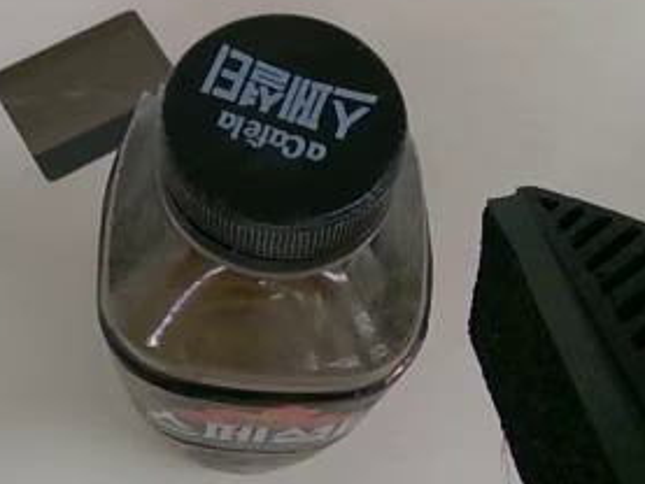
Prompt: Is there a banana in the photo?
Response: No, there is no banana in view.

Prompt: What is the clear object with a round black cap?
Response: A bottle

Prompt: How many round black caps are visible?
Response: One

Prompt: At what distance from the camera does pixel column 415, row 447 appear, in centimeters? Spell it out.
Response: thirty centimetres

